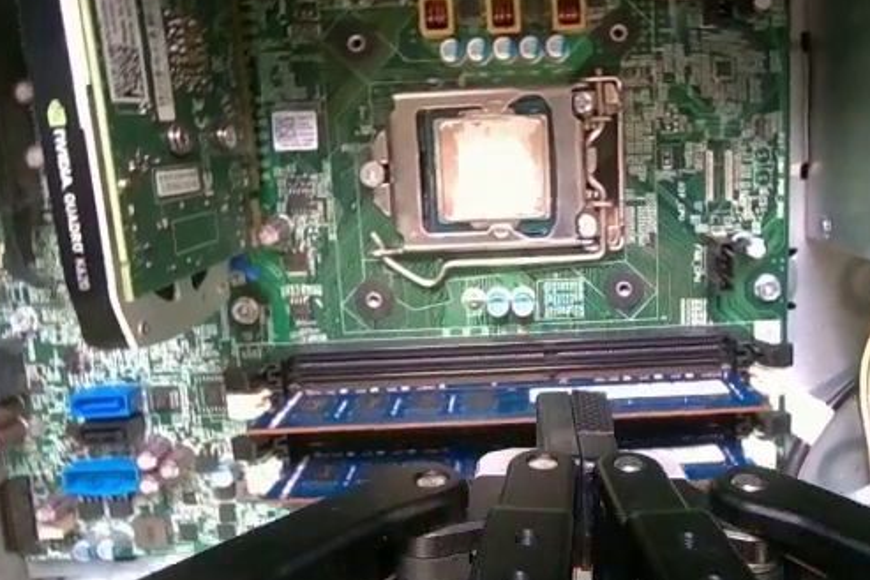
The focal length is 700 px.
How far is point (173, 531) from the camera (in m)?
0.220
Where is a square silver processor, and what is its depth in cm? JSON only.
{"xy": [495, 171], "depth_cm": 20.0}
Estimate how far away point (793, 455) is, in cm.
21.7
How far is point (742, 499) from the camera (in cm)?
11.0
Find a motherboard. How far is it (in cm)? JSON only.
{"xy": [657, 87], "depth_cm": 20.2}
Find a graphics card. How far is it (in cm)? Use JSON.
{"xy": [101, 103], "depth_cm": 13.1}
